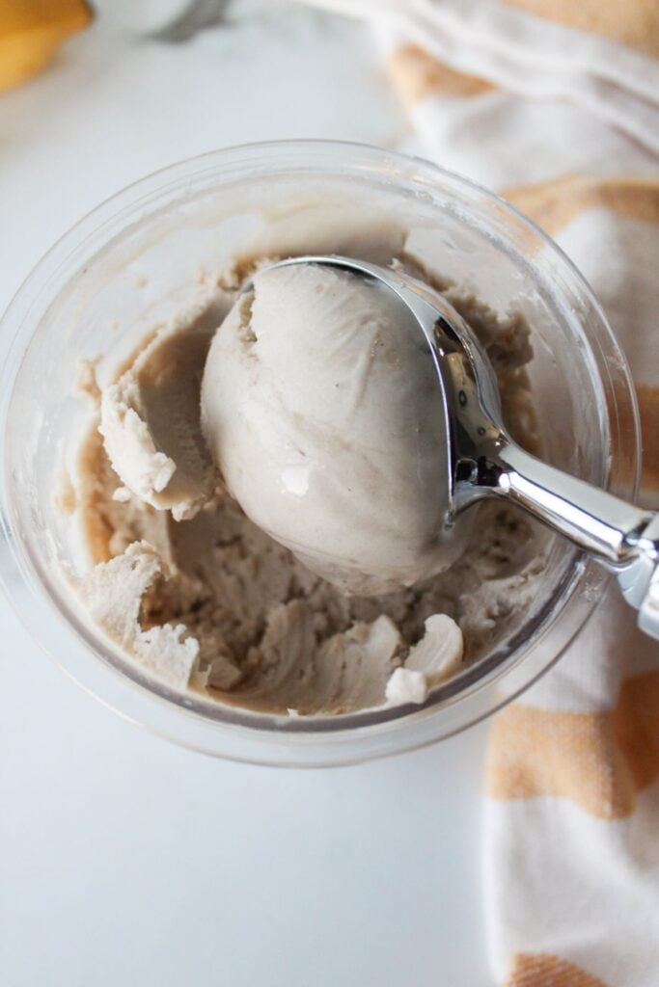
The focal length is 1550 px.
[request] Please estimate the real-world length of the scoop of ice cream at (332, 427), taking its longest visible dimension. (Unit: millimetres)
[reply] 62 mm or so.
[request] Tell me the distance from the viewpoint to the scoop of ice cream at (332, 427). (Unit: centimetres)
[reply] Around 27.7 cm.
